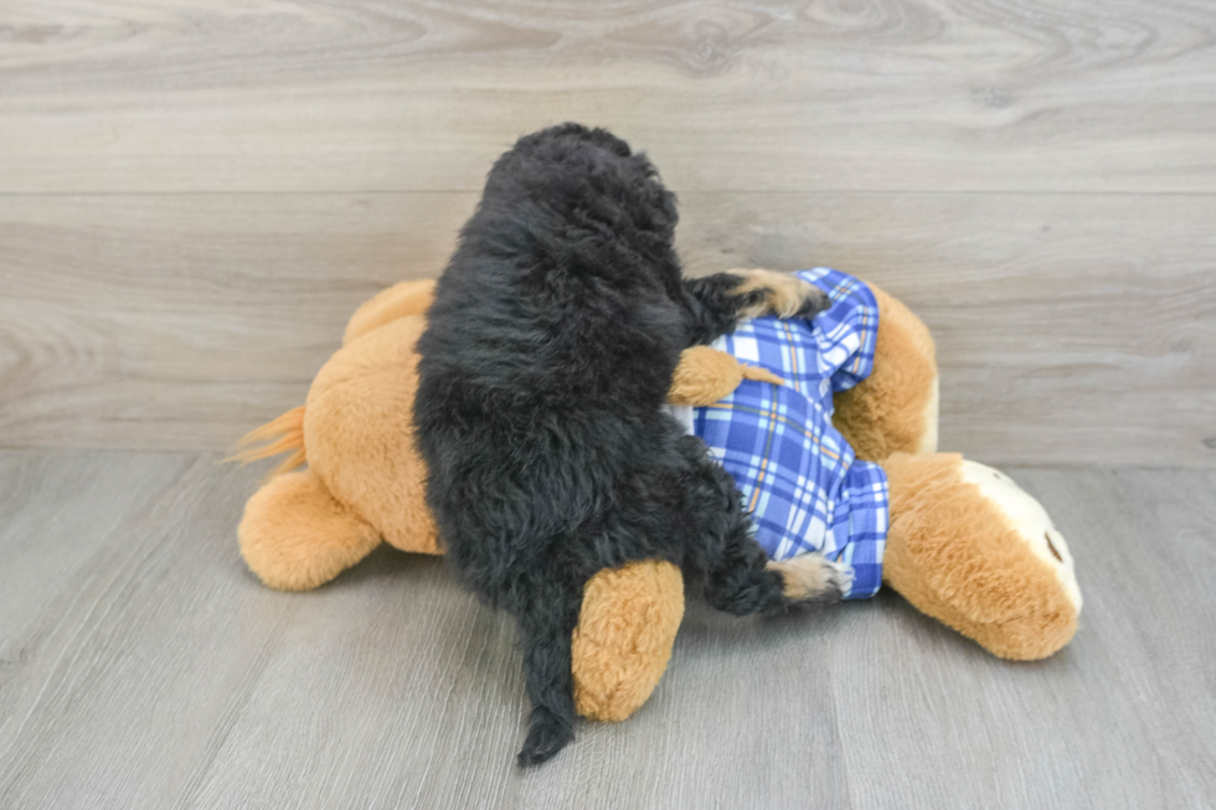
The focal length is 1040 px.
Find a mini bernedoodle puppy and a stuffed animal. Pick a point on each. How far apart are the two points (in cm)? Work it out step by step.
Mini bernedoodle puppy: pixel (583, 407), depth ≈ 51.2 cm
Stuffed animal: pixel (774, 442), depth ≈ 57.4 cm
Difference across the image ≈ 10.5 cm
Depth difference = 57.4 − 51.2 = 6.2 cm
Total distance = √(difference across the image² + depth difference²) = √(10.5² + 6.2²) = 12.2 cm
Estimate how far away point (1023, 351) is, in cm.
71.3
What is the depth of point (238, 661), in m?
0.607
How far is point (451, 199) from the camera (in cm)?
70.2
